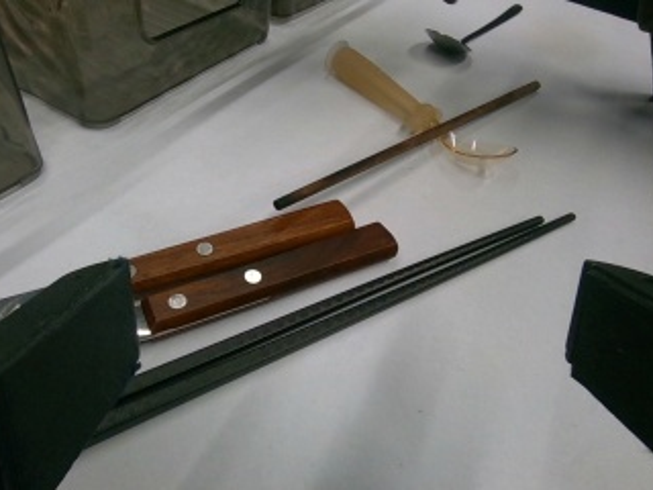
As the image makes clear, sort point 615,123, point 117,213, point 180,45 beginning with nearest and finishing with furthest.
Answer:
point 117,213
point 180,45
point 615,123

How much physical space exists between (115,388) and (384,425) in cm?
8.7

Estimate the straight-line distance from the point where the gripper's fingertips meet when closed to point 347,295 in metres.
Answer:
0.055

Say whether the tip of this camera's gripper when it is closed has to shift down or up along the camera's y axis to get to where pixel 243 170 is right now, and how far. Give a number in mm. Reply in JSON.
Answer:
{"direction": "up", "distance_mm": 42}

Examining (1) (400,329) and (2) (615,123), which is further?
(2) (615,123)

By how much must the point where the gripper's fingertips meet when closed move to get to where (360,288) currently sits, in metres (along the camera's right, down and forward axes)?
(0.007, 0.009, 0.057)

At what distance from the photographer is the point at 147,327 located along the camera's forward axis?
0.450 feet

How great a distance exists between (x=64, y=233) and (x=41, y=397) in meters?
0.123

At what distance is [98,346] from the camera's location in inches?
2.79

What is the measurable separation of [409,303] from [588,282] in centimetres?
9.4

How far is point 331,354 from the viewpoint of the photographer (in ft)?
0.493

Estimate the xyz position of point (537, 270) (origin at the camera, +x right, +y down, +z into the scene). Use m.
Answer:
(0.093, 0.011, 0.197)

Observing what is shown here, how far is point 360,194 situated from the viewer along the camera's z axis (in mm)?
209

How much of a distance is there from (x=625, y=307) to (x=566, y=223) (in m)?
0.168

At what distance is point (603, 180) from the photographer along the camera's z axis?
25.7 centimetres

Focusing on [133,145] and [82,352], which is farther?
[133,145]

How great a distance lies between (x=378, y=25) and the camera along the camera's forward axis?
0.349 metres

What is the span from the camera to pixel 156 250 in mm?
164

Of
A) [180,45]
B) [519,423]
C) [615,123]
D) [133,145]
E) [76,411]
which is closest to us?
[76,411]

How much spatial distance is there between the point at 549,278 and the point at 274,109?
0.529ft

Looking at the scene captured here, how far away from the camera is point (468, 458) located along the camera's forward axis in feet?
0.446

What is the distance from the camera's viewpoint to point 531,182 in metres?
0.243

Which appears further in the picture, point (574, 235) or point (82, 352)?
point (574, 235)

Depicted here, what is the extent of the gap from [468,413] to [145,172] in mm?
159

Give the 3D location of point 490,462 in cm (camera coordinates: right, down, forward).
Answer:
(5.0, 6.6, 13.6)

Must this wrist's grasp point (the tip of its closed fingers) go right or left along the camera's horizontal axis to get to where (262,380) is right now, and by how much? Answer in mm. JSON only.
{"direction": "left", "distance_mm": 26}

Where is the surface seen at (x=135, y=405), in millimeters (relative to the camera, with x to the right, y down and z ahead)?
(-55, 46, 126)
